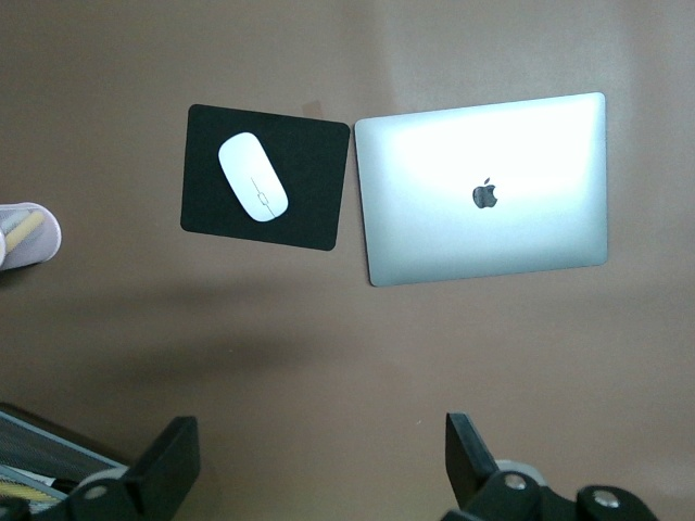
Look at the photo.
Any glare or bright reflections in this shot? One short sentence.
Yes, there's a bright reflection washing out part of the laptop lid.
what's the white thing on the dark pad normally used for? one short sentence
It's a computer mouse, used to move the pointer and click on things on screen.
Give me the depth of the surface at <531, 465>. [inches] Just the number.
23.2
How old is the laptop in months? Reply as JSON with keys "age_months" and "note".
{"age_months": null, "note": "can't tell the laptop's age from a photo"}
